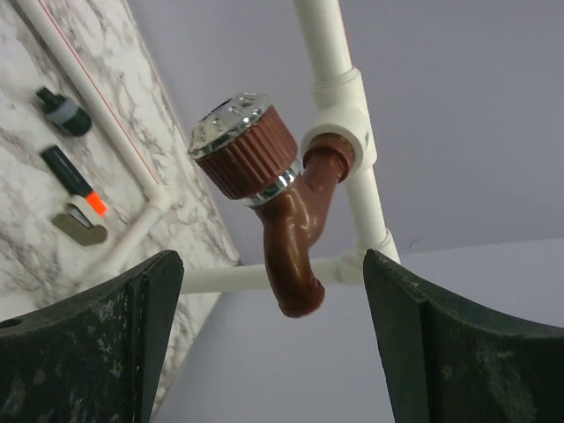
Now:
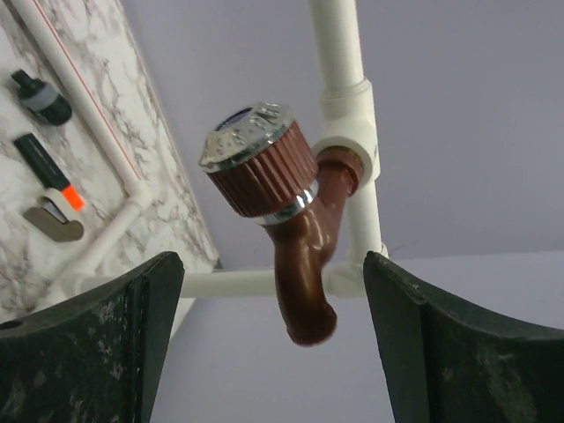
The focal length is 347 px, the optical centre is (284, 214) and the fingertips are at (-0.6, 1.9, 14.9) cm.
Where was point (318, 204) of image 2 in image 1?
[301, 184]
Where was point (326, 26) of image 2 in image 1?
[310, 21]
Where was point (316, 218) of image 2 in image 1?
[301, 197]
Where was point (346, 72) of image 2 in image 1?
[334, 62]
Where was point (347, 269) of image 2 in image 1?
[354, 256]
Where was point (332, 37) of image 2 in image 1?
[317, 30]
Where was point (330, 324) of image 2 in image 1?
[318, 296]
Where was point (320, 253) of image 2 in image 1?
[307, 232]
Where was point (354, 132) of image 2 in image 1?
[345, 120]
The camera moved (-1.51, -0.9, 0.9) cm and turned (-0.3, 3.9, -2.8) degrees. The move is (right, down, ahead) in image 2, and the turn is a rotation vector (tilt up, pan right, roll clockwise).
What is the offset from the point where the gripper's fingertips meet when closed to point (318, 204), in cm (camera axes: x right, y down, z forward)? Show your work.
In image 1: (301, 184)
Lens distortion: small
Corrected for the turn = (301, 184) rotated by (0.3, -3.9, 2.8) degrees = (279, 182)
Shift in x = 279 - 318 = -39 px
Pixels from centre = 279 - 284 = -5 px
Depth = (focal length * move right - pixels from centre * move ahead) / shift = (347 * (-1.51) - (-5) * 0.9) / (-39) = (-523.97 - (-4.5)) / (-39) = -519.47 / (-39) = 13.3 cm
Right of the camera = (x - centre x) * depth / focal length = (318 - 284) * 13.3 / 347 = 1.3 cm
Down from the camera = (y - centre y) * depth / focal length = (204 - 214) * 13.3 / 347 = -0.4 cm
Offset = (right, down, depth) - fingertips = (1.3, -0.4, 13.3) - (-0.6, 1.9, 14.9) = (1.9, -2.3, -1.6) cm
If I closed now, would that point be between the fingertips? no
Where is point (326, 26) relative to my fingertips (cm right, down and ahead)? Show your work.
In image 1: (310, 21)
Lens distortion: small
Corrected for the turn = (310, 21) rotated by (0.3, -3.9, 2.8) degrees = (296, 20)
Shift in x = 296 - 326 = -30 px
Pixels from centre = 296 - 284 = 12 px
Depth = (focal length * move right - pixels from centre * move ahead) / shift = (347 * (-1.51) - 12 * 0.9) / (-30) = (-523.97 - 10.8) / (-30) = -534.77 / (-30) = 17.8 cm
Right of the camera = (x - centre x) * depth / focal length = (326 - 284) * 17.8 / 347 = 2.2 cm
Down from the camera = (y - centre y) * depth / focal length = (26 - 214) * 17.8 / 347 = -9.6 cm
Offset = (right, down, depth) - fingertips = (2.2, -9.6, 17.8) - (-0.6, 1.9, 14.9) = (2.8, -11.5, 2.9) cm
If I closed now, would that point be between the fingertips? no
